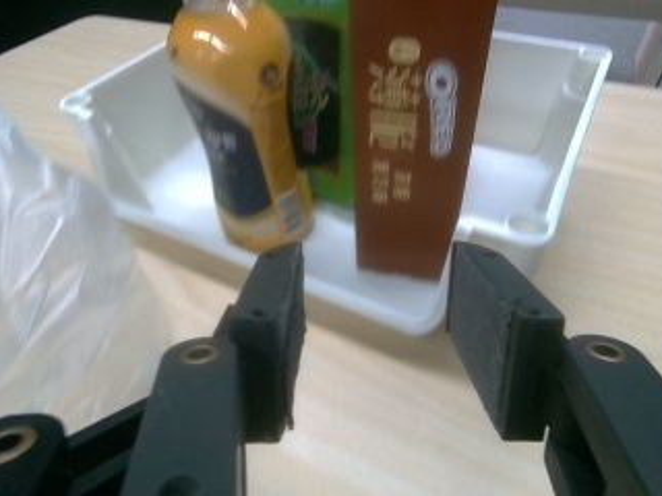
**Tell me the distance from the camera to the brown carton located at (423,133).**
195 millimetres

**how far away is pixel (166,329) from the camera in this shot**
252 millimetres

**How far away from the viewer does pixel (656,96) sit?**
382 millimetres

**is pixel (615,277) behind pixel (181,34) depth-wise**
Yes

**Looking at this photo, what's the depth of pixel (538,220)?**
177 millimetres

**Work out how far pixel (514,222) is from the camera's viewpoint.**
179 millimetres

